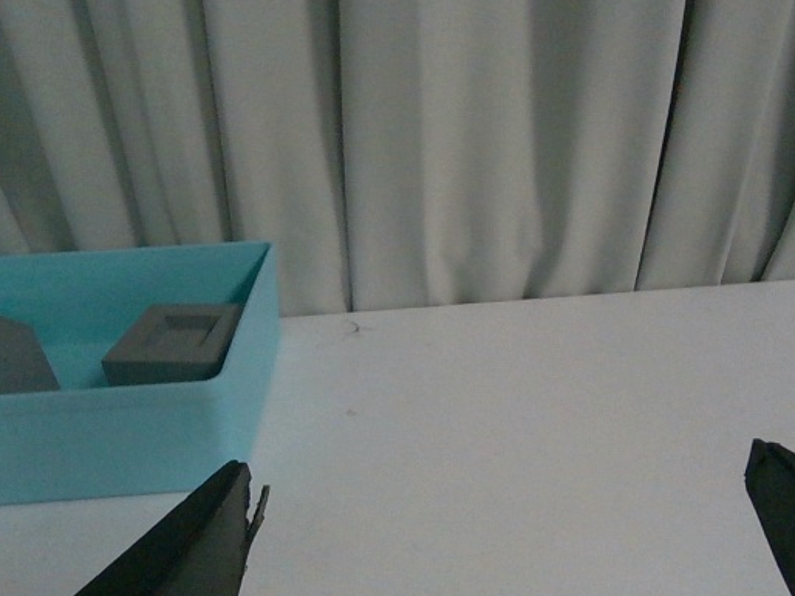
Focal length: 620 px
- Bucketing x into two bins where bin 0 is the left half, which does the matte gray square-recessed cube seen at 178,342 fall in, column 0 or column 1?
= column 0
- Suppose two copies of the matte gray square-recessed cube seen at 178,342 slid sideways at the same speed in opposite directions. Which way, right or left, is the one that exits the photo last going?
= right
